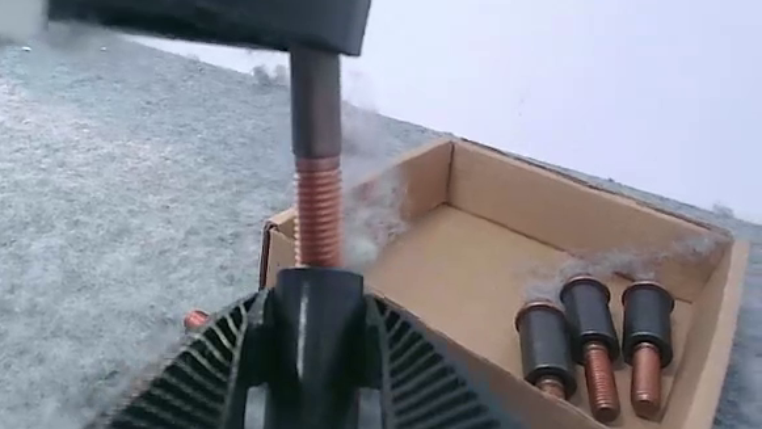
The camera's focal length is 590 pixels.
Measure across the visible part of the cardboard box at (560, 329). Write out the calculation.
Actual size ≈ 14.9 cm
Opposite edges: (374, 263), (720, 386)
Apparent size = √((720 − 374)² + (386 − 263)²) = 367 px
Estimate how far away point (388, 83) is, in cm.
48.1
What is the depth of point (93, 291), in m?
0.249
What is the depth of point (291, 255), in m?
0.226
